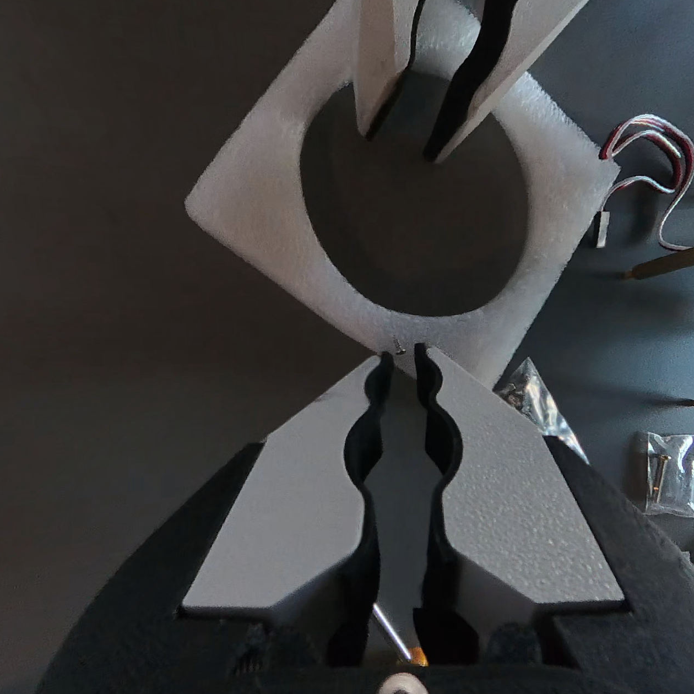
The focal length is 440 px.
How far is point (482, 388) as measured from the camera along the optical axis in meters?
0.107

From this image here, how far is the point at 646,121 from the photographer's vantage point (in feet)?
0.604

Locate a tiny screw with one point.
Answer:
(397,348)

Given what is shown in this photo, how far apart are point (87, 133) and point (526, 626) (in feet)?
0.568

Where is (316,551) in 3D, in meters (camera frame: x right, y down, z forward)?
(-0.004, 0.034, 0.070)

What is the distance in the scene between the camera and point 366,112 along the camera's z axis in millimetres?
153

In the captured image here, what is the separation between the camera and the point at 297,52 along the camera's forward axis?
0.162 m

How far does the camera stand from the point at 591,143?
0.177 metres

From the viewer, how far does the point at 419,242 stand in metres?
0.169

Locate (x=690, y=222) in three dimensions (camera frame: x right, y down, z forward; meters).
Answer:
(0.165, -0.058, 0.194)

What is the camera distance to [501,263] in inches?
6.85

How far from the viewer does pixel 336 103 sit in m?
0.168
